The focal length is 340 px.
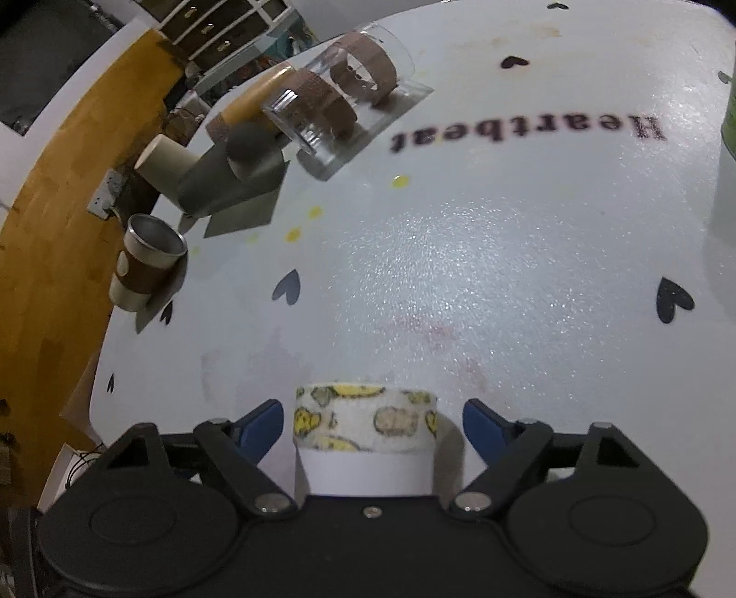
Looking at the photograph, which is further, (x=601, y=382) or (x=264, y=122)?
(x=264, y=122)

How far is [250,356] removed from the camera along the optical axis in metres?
0.250

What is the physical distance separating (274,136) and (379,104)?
0.117m

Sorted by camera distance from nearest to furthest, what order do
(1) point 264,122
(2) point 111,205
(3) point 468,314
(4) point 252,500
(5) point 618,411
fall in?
(4) point 252,500 < (5) point 618,411 < (3) point 468,314 < (1) point 264,122 < (2) point 111,205

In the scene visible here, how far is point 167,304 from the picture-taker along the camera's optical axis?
0.348 m

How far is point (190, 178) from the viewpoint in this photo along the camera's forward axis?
0.972ft

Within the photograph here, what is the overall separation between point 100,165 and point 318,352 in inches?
46.01

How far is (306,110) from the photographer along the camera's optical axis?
242mm

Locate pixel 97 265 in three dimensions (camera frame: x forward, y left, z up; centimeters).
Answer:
(84.6, 91.8, 18.0)

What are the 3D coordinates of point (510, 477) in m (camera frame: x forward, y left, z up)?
(0.064, -0.029, -0.034)

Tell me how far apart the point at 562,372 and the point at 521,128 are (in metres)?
0.175

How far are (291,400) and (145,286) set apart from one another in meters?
0.260

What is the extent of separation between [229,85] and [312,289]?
3.412ft

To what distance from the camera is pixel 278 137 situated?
0.345 metres

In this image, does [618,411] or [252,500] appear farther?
[618,411]

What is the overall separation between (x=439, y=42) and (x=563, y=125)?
21.5cm

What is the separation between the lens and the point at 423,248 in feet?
0.688

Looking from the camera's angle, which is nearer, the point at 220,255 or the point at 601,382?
the point at 601,382

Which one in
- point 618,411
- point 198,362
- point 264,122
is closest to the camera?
point 618,411

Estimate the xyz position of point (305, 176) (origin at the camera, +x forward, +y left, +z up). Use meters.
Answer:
(0.298, 0.066, 0.135)

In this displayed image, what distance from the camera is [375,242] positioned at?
0.230 metres

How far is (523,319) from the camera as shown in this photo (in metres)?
0.167

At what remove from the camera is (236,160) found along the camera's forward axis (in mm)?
264
